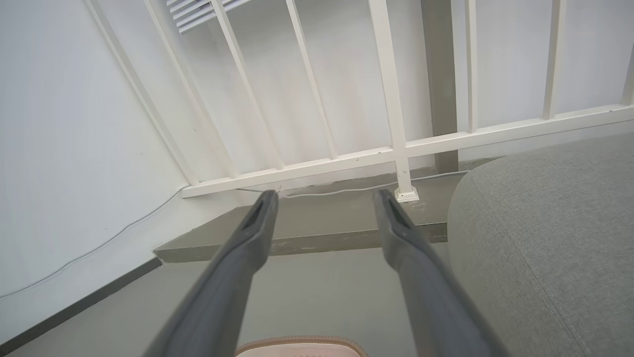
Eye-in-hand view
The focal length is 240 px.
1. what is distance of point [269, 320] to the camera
around 25.3 inches
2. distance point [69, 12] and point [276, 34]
around 25.4 inches
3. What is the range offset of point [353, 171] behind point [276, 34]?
around 6.5 inches
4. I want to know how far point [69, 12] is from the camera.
around 27.2 inches
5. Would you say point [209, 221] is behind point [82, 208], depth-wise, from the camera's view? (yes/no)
yes
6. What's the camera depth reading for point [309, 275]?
around 28.8 inches
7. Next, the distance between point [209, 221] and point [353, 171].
around 26.5 inches
